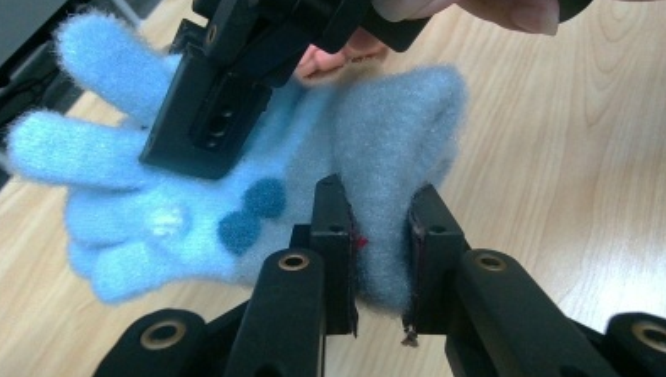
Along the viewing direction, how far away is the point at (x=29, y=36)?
About 115.8 centimeters.

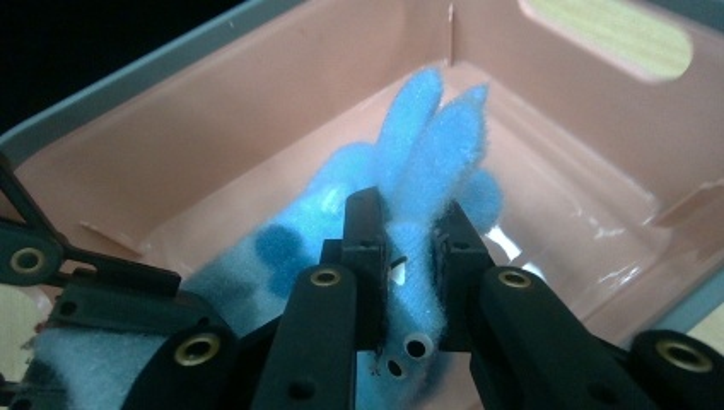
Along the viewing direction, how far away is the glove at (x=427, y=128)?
About 8.1 centimeters.

